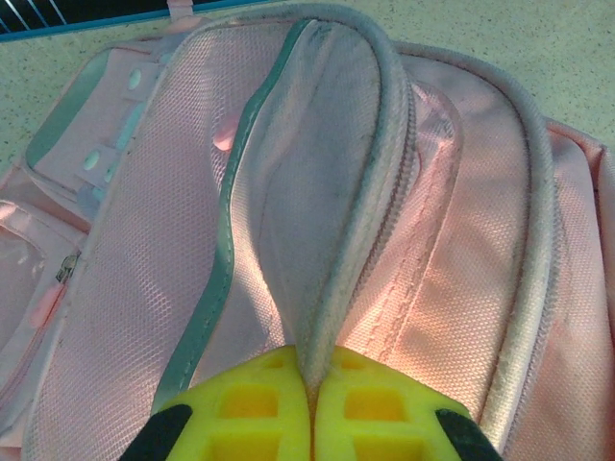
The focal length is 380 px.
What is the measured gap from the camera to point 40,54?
373 mm

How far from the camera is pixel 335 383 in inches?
2.79

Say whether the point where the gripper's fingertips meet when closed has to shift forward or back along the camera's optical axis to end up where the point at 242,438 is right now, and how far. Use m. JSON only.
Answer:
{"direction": "back", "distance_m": 0.035}

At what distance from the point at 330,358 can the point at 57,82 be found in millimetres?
418

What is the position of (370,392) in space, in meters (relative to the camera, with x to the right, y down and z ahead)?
(0.012, 0.031, 0.070)

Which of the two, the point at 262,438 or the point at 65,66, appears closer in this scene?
the point at 262,438

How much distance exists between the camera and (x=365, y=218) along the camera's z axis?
86mm

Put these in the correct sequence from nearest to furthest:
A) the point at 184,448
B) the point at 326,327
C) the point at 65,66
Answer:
1. the point at 184,448
2. the point at 326,327
3. the point at 65,66

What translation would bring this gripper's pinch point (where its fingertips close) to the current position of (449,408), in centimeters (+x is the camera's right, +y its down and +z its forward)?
(2.3, -0.4, -3.0)

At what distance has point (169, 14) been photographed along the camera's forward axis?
0.403 m

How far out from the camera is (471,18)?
17.71 inches

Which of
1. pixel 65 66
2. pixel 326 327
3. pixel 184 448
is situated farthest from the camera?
pixel 65 66

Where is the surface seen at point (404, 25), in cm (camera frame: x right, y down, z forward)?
(11.3, -24.0, 43.5)

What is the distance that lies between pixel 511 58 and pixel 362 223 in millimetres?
467

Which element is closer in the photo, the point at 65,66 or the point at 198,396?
the point at 198,396

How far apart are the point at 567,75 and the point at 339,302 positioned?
51.0cm

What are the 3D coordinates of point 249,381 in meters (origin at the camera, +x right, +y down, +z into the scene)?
(-0.011, 0.029, 0.072)

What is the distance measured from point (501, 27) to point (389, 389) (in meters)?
0.520

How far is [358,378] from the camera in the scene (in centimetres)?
7.3

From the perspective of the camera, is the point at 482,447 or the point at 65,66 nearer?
the point at 482,447

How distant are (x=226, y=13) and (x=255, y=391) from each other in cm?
44.6

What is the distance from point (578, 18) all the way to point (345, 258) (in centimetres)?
58.0

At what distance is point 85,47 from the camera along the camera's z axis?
14.96 inches

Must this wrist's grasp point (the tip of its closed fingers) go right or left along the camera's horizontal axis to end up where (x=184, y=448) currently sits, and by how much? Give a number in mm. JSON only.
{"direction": "left", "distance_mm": 19}

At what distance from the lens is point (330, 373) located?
0.246 feet

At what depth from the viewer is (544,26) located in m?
0.459

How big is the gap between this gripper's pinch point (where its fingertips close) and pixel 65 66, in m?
0.419
